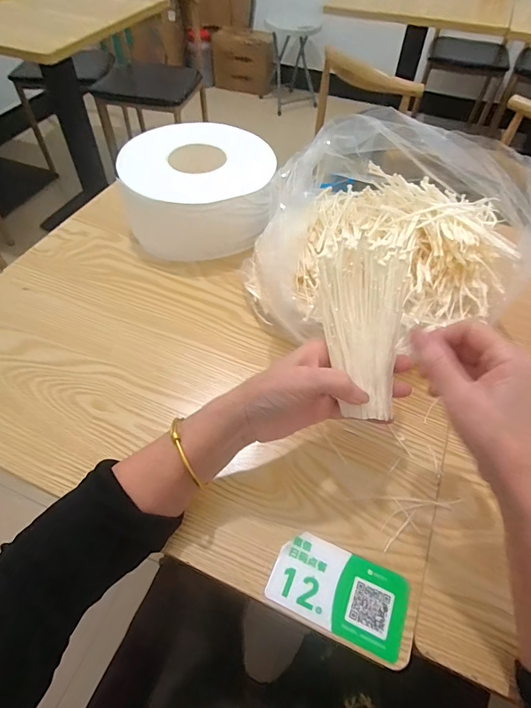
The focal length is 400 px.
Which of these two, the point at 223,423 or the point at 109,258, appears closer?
the point at 223,423

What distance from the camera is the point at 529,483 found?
23.6cm

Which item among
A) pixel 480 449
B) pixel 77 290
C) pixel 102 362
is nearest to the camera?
pixel 480 449

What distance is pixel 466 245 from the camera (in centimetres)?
41.3

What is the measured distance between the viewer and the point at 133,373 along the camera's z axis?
0.451 m

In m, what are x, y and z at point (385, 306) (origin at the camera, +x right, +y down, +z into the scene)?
(0.096, -0.038, 0.318)

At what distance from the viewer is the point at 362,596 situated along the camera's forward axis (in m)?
0.322

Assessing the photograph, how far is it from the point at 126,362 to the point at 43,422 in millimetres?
105

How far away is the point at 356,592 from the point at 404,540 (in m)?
0.062

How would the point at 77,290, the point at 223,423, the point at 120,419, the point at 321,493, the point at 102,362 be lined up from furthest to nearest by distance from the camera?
the point at 77,290 > the point at 102,362 > the point at 120,419 > the point at 321,493 > the point at 223,423

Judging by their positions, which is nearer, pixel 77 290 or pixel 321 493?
pixel 321 493

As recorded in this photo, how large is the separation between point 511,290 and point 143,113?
2135 mm

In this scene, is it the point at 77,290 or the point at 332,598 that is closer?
the point at 332,598

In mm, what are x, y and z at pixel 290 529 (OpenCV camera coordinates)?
(22, 156, 351)

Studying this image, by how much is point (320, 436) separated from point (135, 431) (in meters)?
0.192

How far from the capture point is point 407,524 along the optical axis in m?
0.357

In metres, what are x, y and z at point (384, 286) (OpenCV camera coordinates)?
(0.095, -0.054, 0.317)

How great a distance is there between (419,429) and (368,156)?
310 millimetres

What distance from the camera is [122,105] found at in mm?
1886

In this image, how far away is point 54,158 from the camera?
82.00 inches

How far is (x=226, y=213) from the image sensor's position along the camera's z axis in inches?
20.70

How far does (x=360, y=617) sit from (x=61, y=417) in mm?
336

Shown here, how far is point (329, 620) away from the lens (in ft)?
1.021
